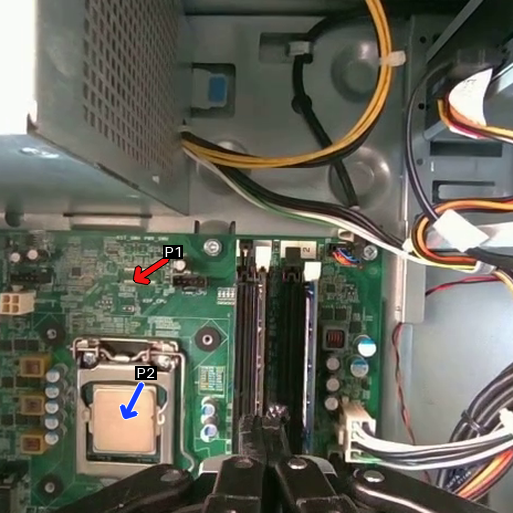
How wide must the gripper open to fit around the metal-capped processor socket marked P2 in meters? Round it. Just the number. 0.03
